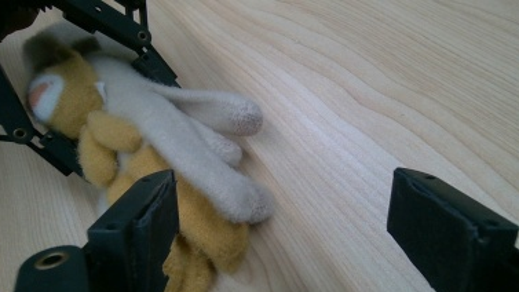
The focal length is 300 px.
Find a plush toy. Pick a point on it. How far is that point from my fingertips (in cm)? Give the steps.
Where the fingertips would meet: pixel (280, 182), depth ≈ 11.2 cm
Plush toy: pixel (142, 124), depth ≈ 14.2 cm
Ahead = object depth − fingertip depth = 14.2 − 11.2 = 3.0 cm
Right of the fingertips ≈ -6.3 cm
Down from the fingertips ≈ -2.6 cm
Total distance = √(ahead² + right² + down²) = √(3.0² + (-6.3)² + (-2.6)²) = 7.4 cm
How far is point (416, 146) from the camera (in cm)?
16.1
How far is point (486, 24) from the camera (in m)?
0.197
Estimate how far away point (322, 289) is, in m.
0.134
